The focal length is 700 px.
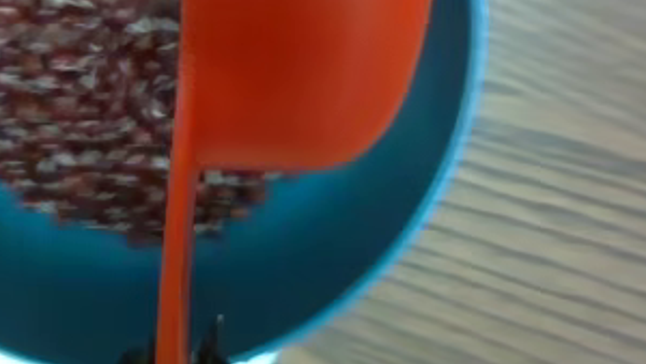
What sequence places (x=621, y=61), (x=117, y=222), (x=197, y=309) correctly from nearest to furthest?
1. (x=197, y=309)
2. (x=117, y=222)
3. (x=621, y=61)

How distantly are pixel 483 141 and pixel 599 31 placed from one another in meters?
0.06

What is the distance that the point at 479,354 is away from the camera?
28.4 centimetres

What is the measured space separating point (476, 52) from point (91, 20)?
10.9cm

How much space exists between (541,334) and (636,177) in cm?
6.8

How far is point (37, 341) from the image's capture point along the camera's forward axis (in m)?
0.17

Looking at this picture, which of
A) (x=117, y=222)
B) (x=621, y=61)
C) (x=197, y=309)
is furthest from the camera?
(x=621, y=61)

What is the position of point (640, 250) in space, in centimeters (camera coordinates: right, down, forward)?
(11.5, 2.4, 28.6)

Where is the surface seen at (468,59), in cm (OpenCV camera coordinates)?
(3.2, -2.8, 16.4)

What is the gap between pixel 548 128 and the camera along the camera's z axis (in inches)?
10.85

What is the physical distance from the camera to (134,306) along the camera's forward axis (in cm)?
19.2

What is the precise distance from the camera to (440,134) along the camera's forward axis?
0.559 ft

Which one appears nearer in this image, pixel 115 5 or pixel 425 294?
pixel 115 5

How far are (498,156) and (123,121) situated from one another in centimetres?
14.3

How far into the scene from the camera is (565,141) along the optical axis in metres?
0.28

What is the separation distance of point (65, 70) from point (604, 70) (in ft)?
0.63

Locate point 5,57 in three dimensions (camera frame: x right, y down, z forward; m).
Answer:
(-0.096, -0.038, 0.197)

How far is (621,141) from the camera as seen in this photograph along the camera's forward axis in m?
0.28

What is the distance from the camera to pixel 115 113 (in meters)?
0.20

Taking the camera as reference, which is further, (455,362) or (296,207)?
(455,362)

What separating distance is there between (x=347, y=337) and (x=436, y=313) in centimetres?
3.4

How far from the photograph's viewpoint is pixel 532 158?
27.6cm
